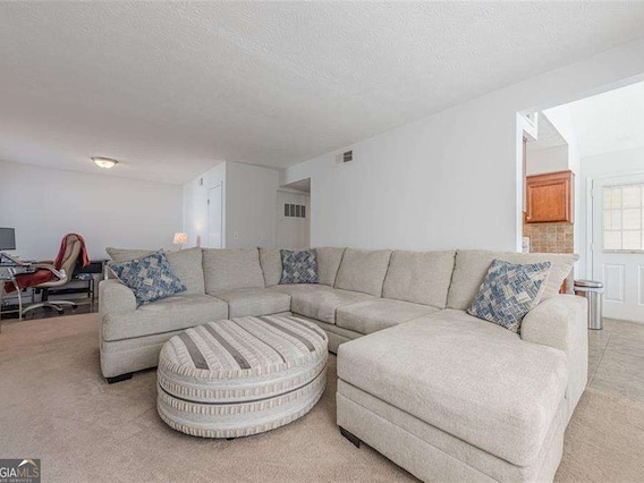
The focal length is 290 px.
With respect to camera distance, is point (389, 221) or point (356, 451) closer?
point (356, 451)

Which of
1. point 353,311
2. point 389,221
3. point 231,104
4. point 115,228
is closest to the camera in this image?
point 353,311

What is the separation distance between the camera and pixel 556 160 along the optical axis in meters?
3.69

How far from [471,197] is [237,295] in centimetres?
247

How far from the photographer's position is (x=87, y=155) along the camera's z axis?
4.77 meters

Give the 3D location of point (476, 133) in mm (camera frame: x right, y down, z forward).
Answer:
(1445, -1008, 2659)

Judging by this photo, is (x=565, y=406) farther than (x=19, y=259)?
No

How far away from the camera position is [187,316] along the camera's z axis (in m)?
2.47

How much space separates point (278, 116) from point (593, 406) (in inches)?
138

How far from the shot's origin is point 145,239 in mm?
6755

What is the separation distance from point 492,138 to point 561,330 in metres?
1.77

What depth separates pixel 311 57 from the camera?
2110mm

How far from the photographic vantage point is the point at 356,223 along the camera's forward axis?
3949mm

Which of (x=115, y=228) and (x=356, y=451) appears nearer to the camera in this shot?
(x=356, y=451)

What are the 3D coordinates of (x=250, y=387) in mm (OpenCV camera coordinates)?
(-358, 731, 1475)

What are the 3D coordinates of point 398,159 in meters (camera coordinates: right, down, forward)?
(0.90, -0.96, 3.38)

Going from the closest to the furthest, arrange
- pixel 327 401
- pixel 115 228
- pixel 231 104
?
pixel 327 401 → pixel 231 104 → pixel 115 228

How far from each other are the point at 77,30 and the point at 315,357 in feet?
8.26

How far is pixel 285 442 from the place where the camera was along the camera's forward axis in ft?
4.84

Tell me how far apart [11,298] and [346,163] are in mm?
5845

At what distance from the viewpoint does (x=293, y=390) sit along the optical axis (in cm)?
157

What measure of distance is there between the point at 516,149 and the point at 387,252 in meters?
1.50

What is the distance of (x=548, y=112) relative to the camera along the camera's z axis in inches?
115
